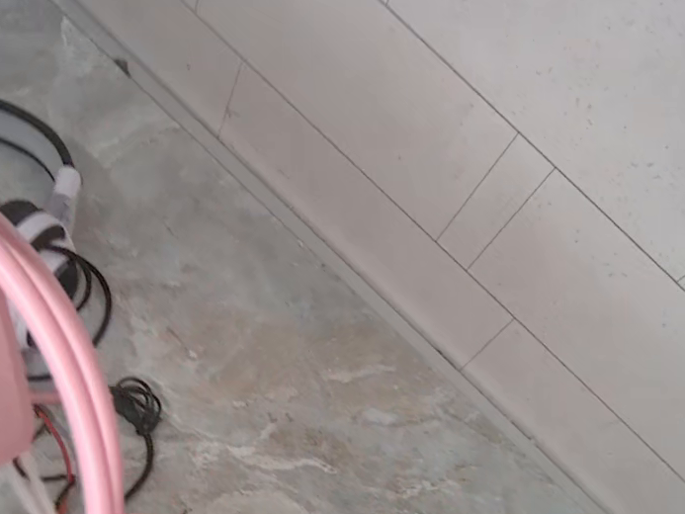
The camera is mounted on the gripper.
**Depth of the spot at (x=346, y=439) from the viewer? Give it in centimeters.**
55.6 centimeters

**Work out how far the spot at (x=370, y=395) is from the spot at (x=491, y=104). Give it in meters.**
0.241 meters

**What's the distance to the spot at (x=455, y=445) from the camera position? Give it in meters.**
0.599 meters

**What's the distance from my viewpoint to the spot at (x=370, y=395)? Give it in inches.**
23.3 inches

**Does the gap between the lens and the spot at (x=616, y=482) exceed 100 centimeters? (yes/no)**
no

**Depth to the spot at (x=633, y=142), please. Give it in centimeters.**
50.8 centimeters

